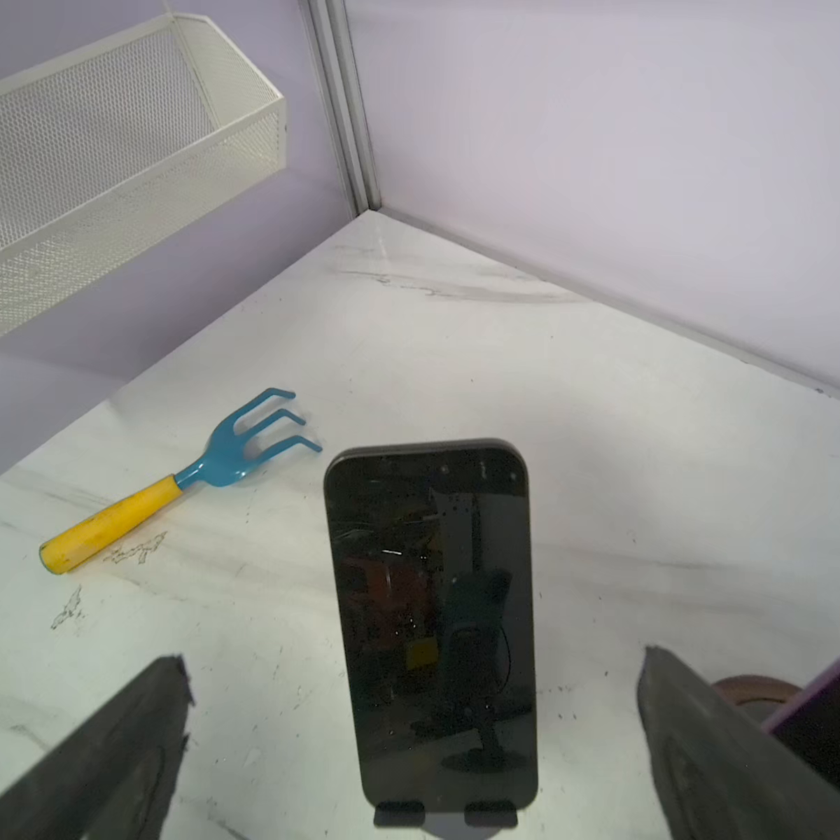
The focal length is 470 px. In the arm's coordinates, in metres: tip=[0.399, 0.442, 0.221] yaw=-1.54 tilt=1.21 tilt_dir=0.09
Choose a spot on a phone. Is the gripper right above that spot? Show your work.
Phone: pixel (430, 505)
Where the gripper would land: (457, 778)
Error right in the picture ~ 0.002 m
Error up in the picture ~ 0.061 m
Picture right, in the arm's axes = (cos(yaw), sin(yaw)) = (cos(-1.54), sin(-1.54)) = (0.031, -1.000)
Picture up, in the arm's axes = (-sin(yaw), cos(yaw)) = (1.000, 0.031)
Move = error right * picture right + error up * picture up = 0.002 * (0.031, -1.000) + 0.061 * (1.000, 0.031) = (0.061, 0.000) m
Target = tip + move = (0.399, 0.442) + (0.061, 0.000) = (0.460, 0.442) m
Length of the move = sqrt(0.061**2 + 0.000**2) = 0.061 m
Lined up (within 0.02 m)? 0.061 >= 0.02, so no
